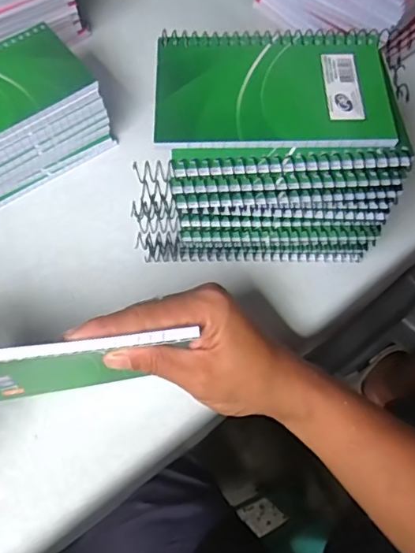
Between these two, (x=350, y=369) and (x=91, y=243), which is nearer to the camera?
(x=91, y=243)

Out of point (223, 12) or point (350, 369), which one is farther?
point (350, 369)

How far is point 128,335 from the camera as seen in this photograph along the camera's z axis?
27.3 cm

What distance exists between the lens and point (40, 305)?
0.36m

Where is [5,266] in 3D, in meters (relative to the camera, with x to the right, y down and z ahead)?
(-0.145, -0.007, 0.372)

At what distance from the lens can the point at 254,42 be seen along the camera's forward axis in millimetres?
312

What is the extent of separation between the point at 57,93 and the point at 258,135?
168 millimetres

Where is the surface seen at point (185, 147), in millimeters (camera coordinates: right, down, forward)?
(-12, -70, 283)

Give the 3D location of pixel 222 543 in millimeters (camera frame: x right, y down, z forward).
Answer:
(13, 235, 460)

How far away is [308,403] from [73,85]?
0.27 m

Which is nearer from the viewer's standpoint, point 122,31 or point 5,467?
point 5,467

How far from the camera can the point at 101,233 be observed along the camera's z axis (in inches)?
15.09

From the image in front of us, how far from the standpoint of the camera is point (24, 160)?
0.38 meters

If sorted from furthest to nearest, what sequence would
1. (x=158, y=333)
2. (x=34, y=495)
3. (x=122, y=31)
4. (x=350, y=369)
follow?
(x=350, y=369)
(x=122, y=31)
(x=34, y=495)
(x=158, y=333)

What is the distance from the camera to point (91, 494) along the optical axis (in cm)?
31.5

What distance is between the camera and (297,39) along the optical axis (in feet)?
1.03

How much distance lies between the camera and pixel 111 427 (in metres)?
0.33

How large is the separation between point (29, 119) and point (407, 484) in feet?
1.09

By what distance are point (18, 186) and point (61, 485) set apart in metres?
0.22

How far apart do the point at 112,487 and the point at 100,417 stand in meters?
0.04

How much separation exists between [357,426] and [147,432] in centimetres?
12.8

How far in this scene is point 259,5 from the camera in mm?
484

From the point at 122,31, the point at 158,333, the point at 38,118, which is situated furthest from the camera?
the point at 122,31
